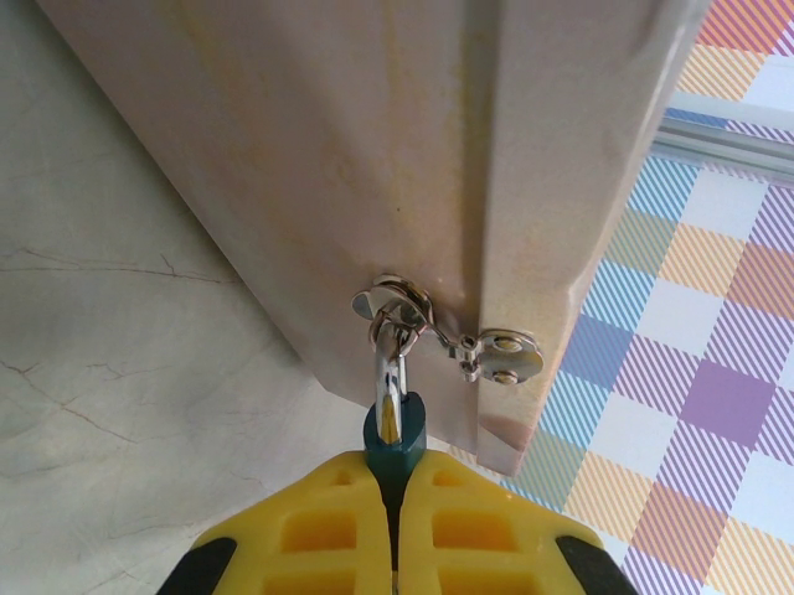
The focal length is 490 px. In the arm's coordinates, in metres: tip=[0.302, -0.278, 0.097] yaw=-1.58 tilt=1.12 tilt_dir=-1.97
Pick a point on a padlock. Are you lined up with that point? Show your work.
Padlock: pixel (395, 434)
Spot straight below the gripper: (112, 339)
Offset right in the image ~ 0.002 m
Offset up in the image ~ 0.014 m, ignoring height (the point only appears below the landing spot because of the viewpoint)
Image right, in the arm's axes = (cos(yaw), sin(yaw)) = (cos(-1.58), sin(-1.58)) = (-0.009, -1.000)
Image up, in the arm's axes = (-sin(yaw), cos(yaw)) = (1.000, -0.009)
Move = offset right * image right + offset up * image up = 0.002 * (-0.009, -1.000) + 0.014 * (1.000, -0.009) = (0.014, -0.002) m
Goal = tip + move = (0.302, -0.278) + (0.014, -0.002) = (0.316, -0.280) m
Distance to move = sqrt(0.014**2 + (-0.002)**2) = 0.014 m
Lined up (within 0.02 m)? 0.014 < 0.02, so yes
